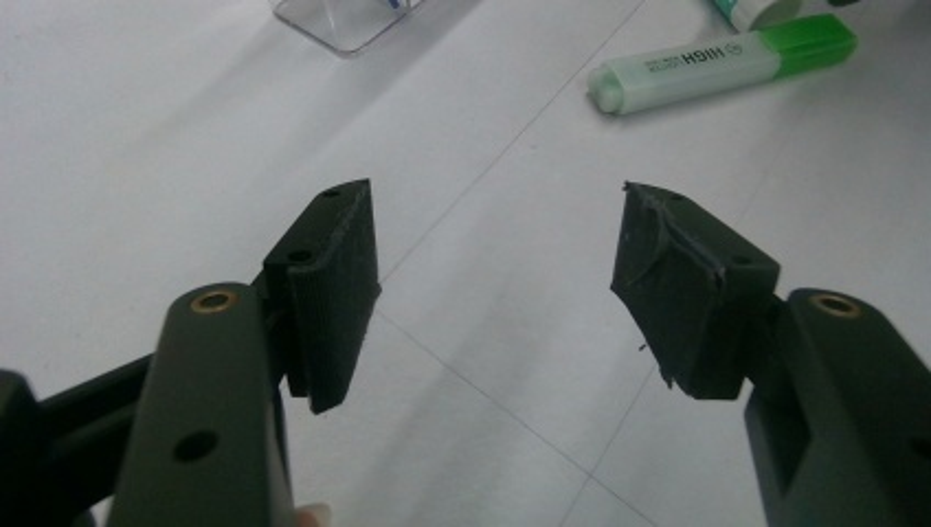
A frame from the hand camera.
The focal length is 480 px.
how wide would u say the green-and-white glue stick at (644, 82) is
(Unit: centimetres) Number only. 2.1
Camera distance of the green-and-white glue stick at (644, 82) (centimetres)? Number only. 19.6
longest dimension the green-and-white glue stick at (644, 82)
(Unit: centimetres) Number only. 12.1
